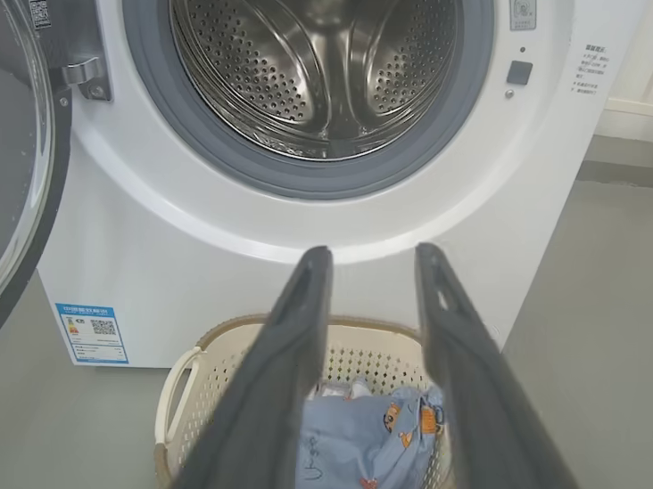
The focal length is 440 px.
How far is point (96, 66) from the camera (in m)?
0.364
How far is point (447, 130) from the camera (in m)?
0.450
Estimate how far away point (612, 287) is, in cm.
87.1
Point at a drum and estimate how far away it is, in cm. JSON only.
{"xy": [323, 47], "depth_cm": 44.4}
